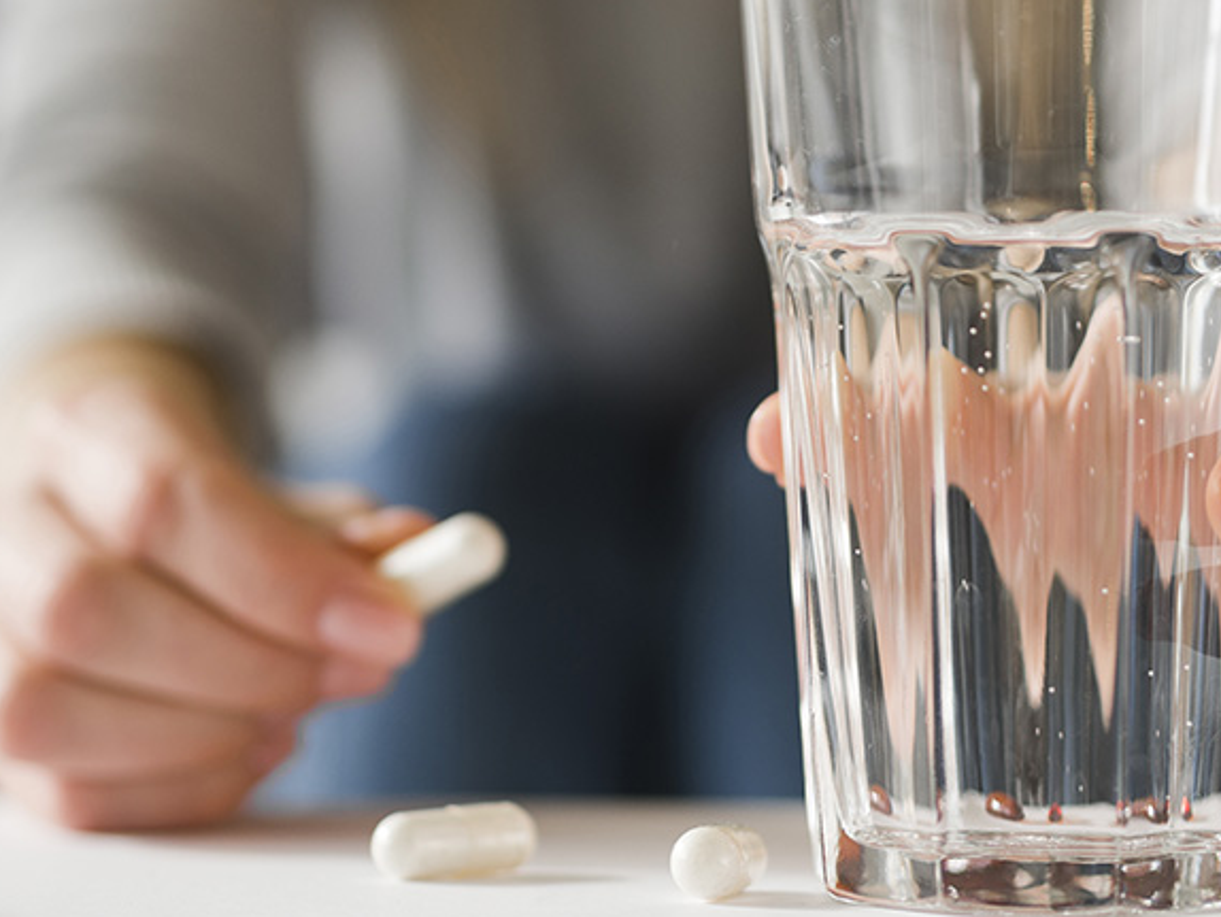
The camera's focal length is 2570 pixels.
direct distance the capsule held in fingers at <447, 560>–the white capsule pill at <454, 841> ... 5.3 cm.
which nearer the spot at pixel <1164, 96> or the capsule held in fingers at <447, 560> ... The spot at pixel <1164, 96>.
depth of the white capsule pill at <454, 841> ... 31.0 cm.
